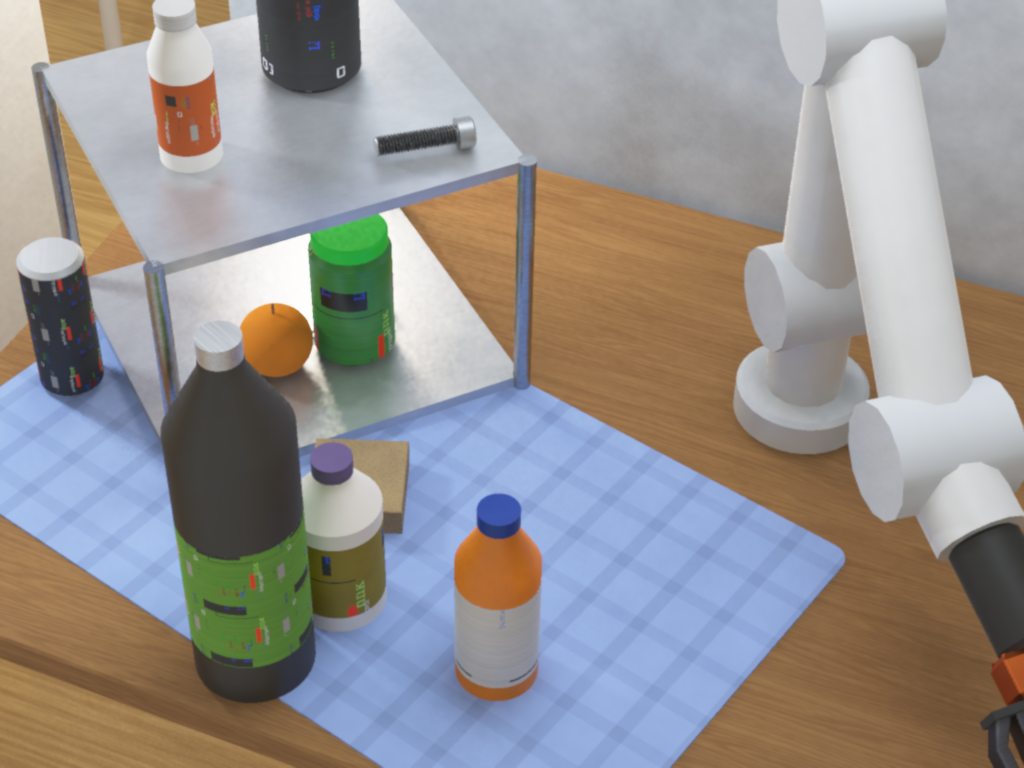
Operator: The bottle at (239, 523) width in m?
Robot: about 0.09 m
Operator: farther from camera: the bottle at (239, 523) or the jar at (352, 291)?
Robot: the jar
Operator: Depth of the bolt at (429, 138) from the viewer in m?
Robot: about 1.47 m
